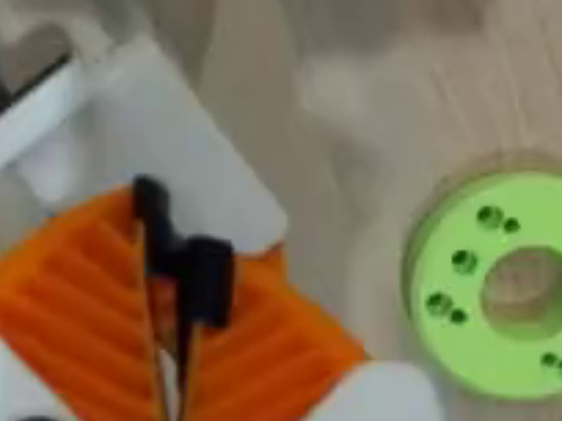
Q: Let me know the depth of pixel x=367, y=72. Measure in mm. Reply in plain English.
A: The estimated depth of pixel x=367, y=72 from the camera is 387 mm.
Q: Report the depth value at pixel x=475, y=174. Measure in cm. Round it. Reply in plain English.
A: In camera coordinates, pixel x=475, y=174 has a depth of 40 cm.
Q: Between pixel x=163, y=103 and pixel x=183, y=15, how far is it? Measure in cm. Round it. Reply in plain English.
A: The distance from pixel x=183, y=15 to pixel x=163, y=103 is 17 cm.
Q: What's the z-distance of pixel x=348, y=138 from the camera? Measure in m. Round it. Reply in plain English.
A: Pixel x=348, y=138 has a depth from the camera of 0.39 m.
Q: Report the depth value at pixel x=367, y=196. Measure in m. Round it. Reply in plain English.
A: Pixel x=367, y=196 is at a depth of 0.40 m.
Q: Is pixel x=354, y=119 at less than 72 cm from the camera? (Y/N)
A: Y
